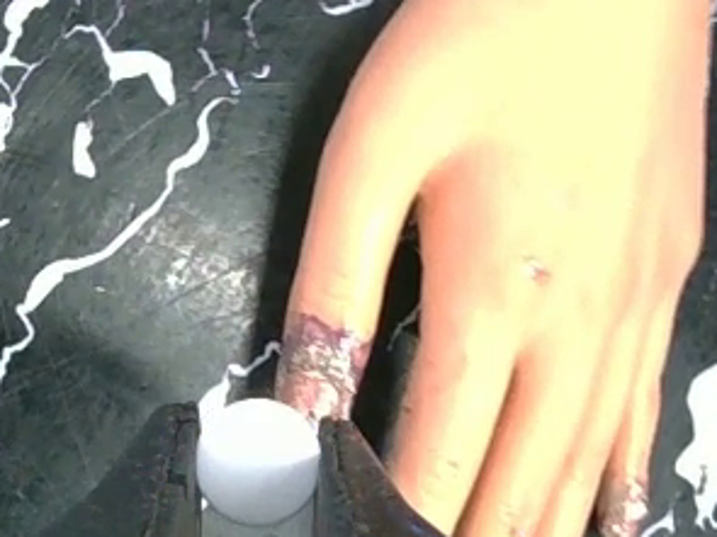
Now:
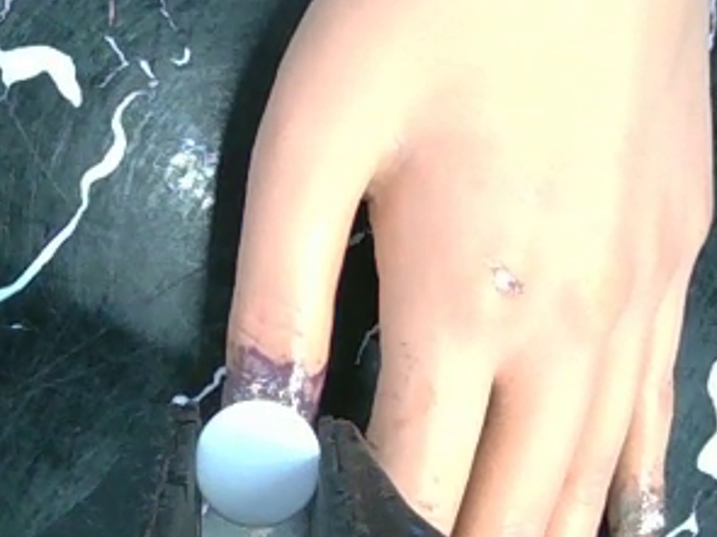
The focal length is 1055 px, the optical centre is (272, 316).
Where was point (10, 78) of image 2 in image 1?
[116, 76]
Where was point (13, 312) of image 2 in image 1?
[99, 276]
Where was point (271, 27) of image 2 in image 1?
[338, 54]
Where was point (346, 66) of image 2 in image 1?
[410, 83]
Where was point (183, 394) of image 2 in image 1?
[237, 363]
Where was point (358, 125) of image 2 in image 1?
[416, 131]
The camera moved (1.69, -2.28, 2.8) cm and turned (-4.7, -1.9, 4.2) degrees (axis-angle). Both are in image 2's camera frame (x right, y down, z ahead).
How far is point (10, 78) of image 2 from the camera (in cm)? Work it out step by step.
Match in image 1: (116, 76)
Lens distortion: small
Corrected for the turn = (116, 76) rotated by (4.7, 1.9, -4.2) degrees = (128, -4)
Parallax in x = 128 - 10 = 118 px
Pixels from centre = 128 - 272 = -144 px
Depth = (focal length * move right - pixels from centre * move ahead) / parallax = (1055 * 1.69 - (-144) * 2.8) / 118 = (1782.95 - (-403.2)) / 118 = 2186.15 / 118 = 18.5 cm
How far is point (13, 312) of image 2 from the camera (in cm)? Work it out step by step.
Match in image 1: (99, 276)
Lens distortion: small
Corrected for the turn = (99, 276) rotated by (4.7, 1.9, -4.2) degrees = (128, 201)
Parallax in x = 128 - 13 = 115 px
Pixels from centre = 128 - 272 = -144 px
Depth = (focal length * move right - pixels from centre * move ahead) / parallax = (1055 * 1.69 - (-144) * 2.8) / 115 = (1782.95 - (-403.2)) / 115 = 2186.15 / 115 = 19.0 cm
